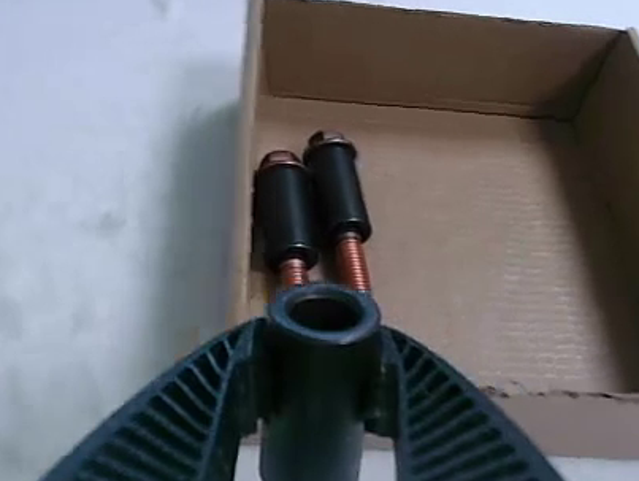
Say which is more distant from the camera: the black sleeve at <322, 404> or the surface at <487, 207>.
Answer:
The surface at <487, 207>.
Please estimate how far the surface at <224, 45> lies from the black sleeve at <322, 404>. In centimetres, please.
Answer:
22.7cm.
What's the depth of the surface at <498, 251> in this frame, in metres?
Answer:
0.264m.
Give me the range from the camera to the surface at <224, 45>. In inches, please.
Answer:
12.5in.
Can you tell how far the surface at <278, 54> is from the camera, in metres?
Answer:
0.280m.
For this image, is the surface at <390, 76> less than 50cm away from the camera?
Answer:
Yes.
